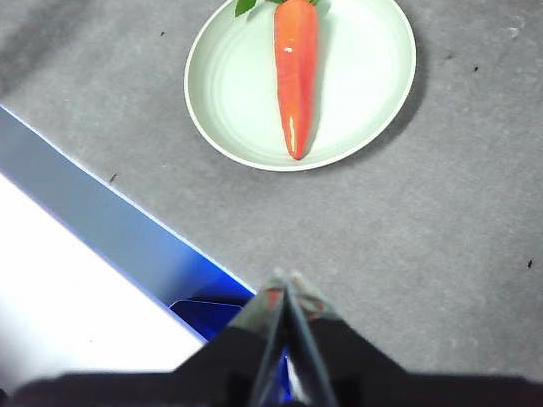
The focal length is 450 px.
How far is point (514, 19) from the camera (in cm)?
38.3
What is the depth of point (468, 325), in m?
0.313
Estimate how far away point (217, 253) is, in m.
0.366
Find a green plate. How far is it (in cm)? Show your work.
Location: (366, 39)
Endpoints: (185, 93), (415, 52)
Apparent size = √((415 − 185)² + (93 − 52)²) = 234 px
Actual size ≈ 19.6 cm
Distance = focal length × actual size / apparent size = 450 × 19.6 / 234 = 37.7 cm
